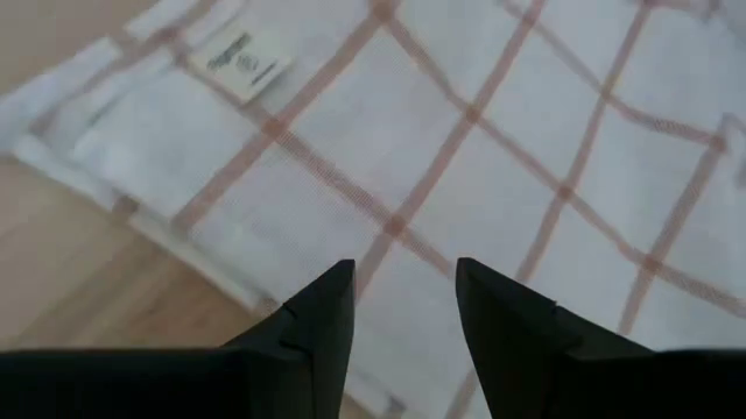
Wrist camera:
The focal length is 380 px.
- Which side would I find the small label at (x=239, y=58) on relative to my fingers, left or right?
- Left.
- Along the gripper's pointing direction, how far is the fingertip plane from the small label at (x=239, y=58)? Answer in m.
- 0.066 m.
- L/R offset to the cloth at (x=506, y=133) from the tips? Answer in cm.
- Right 5.3 cm.
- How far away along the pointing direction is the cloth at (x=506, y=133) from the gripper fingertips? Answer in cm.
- 9.1 cm.
